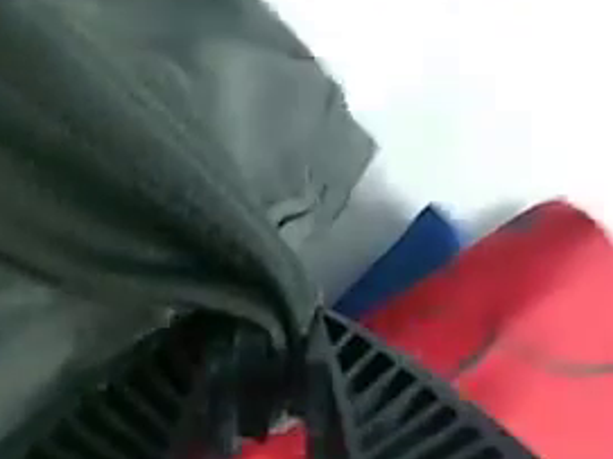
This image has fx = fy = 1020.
### The surface at (390,430) — depth? Reply in plain English.
I'd estimate 10.7 cm.

### Range to the surface at (580,380)? Reply in plain English.
The surface at (580,380) sits about 23.2 cm away.

### The surface at (118,1) is how far from the camera? Reply in plain English.
Its depth is about 22.4 cm.

### Which is nearer in depth, the surface at (449,120) or the surface at (577,286)? Reply in plain English.
Closer: the surface at (577,286)

### dist the surface at (390,430) to the surface at (116,7)? Reply in plain English.
~14.4 cm

### Report the depth value at the surface at (582,367). Reply in plain English.
23.2 cm.

### Compute the norm of the vector from the surface at (582,367) to the surface at (118,1). Reply in plain English.
Roughly 13.3 cm in a straight line.

### What's the depth to the surface at (116,7)? Reply in plain English.
It's roughly 22.3 cm from the lens.

